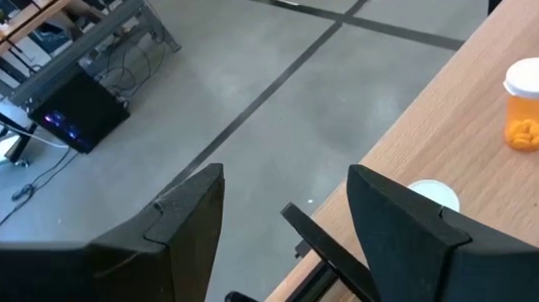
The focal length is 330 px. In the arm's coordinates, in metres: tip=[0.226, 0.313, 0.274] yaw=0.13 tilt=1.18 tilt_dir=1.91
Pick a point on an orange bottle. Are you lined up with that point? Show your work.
Orange bottle: at (532, 106)
Spot straight below the gripper: (381, 298)
Error right in the picture ≈ 0.113 m
Error up in the picture ≈ 0.072 m
Picture right, in the arm's axes = (cos(yaw), sin(yaw)) = (cos(0.13), sin(0.13)) = (0.992, 0.130)
Picture up, in the arm's axes = (-sin(yaw), cos(yaw)) = (-0.130, 0.992)
Move = error right · picture right + error up · picture up = 0.113 · (0.992, 0.130) + 0.072 · (-0.130, 0.992) = (0.103, 0.086) m
New position = tip + move = (0.226, 0.313) + (0.103, 0.086) = (0.329, 0.399) m
Distance to move = √(0.103² + 0.086²) = 0.134 m
Lined up (within 0.02 m)? 0.134 ≥ 0.02, so no
